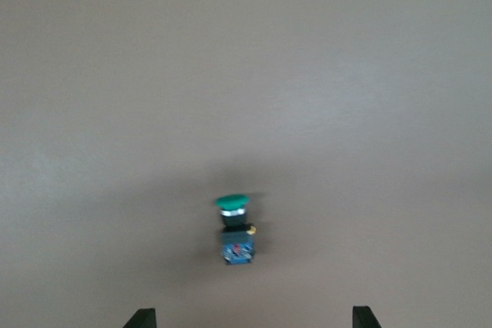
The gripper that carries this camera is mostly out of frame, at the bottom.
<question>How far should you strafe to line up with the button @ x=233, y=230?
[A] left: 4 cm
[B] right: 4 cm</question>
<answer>[A] left: 4 cm</answer>
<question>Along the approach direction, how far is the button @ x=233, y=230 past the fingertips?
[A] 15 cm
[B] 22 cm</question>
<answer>[B] 22 cm</answer>
